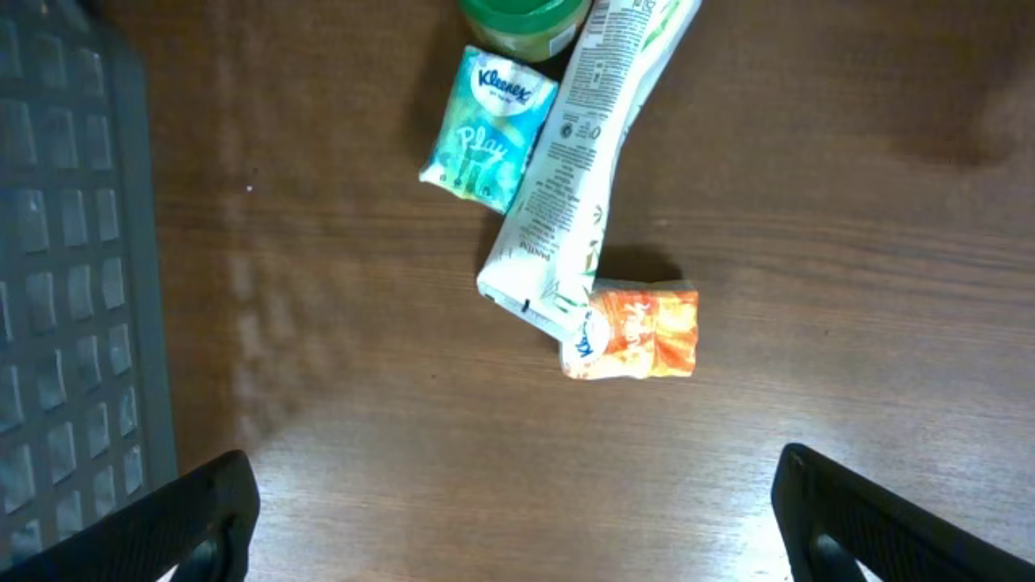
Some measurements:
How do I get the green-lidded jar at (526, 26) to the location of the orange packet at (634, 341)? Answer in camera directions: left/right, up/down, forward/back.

right: 6.1 cm / down: 14.1 cm / forward: 6.9 cm

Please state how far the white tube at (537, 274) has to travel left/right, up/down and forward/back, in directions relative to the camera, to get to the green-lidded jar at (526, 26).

left: 0.7 cm / up: 10.4 cm / back: 5.6 cm

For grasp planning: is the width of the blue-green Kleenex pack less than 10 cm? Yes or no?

yes

